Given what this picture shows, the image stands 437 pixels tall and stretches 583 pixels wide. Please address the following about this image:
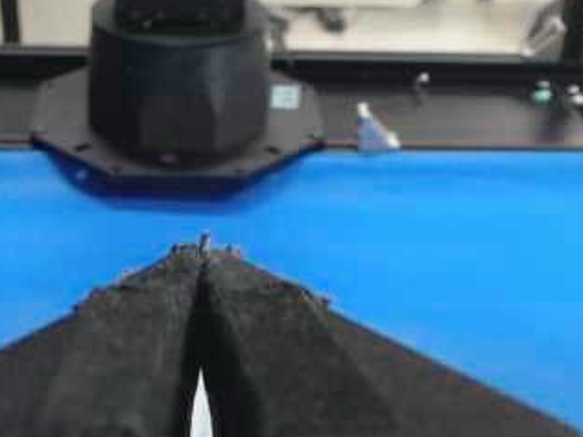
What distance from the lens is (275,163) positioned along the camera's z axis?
80.9 cm

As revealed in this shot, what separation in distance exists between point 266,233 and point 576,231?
0.653ft

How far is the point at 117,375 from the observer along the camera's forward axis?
93mm

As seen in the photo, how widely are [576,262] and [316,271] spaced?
0.16m

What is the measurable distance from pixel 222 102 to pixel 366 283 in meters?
0.17

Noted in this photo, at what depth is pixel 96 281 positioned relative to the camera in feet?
2.25

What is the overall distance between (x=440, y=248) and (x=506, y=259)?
0.132ft

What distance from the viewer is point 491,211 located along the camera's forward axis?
0.79 m

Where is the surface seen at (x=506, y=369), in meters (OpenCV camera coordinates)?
(0.113, 0.080, 0.638)

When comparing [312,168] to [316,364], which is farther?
[312,168]

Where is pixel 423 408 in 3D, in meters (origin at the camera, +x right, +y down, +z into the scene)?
(0.010, 0.014, 0.089)

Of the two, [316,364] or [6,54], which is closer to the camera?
[316,364]

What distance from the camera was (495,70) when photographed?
3.199 ft

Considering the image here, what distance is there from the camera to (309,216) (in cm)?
76.8

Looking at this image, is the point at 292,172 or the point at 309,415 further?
the point at 292,172

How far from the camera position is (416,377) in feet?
0.31

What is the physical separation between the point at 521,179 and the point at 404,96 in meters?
0.15

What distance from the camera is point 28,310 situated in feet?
2.14

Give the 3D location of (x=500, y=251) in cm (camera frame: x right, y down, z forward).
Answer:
(12.9, 2.1, 74.6)

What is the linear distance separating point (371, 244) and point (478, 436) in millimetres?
662

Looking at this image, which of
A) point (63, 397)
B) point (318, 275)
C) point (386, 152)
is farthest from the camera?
point (386, 152)

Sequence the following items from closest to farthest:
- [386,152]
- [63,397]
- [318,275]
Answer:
[63,397] < [318,275] < [386,152]

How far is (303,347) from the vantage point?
0.10 metres
